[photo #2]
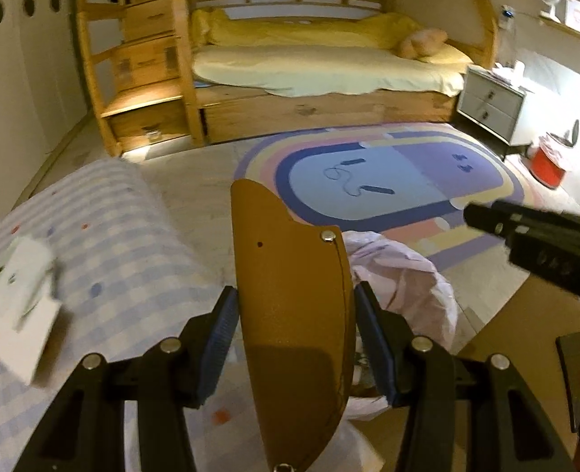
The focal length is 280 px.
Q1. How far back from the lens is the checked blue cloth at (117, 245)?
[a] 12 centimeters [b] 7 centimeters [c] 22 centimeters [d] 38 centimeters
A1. [c] 22 centimeters

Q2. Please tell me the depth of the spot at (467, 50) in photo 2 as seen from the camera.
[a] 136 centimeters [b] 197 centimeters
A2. [a] 136 centimeters

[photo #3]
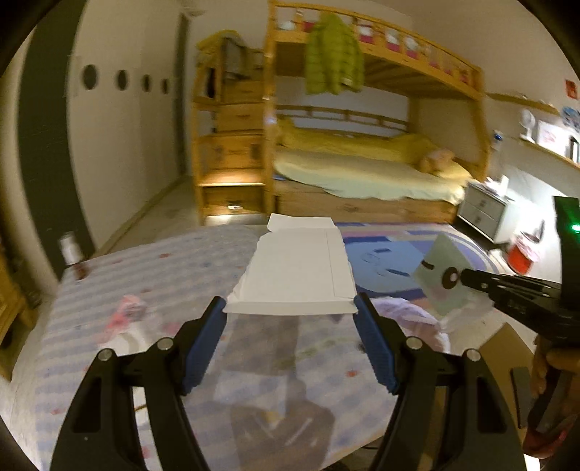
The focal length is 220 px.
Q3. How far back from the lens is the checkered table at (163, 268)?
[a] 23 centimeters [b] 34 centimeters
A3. [b] 34 centimeters

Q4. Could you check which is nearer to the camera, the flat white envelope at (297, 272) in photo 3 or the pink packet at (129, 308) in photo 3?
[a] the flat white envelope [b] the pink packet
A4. [a] the flat white envelope

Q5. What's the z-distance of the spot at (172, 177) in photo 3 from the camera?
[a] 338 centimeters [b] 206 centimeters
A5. [b] 206 centimeters

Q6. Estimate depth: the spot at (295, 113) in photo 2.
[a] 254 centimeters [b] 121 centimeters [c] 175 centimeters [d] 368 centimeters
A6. [b] 121 centimeters

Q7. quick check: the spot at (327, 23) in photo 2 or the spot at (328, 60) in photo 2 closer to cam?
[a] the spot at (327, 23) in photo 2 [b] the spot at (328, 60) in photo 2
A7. [b] the spot at (328, 60) in photo 2

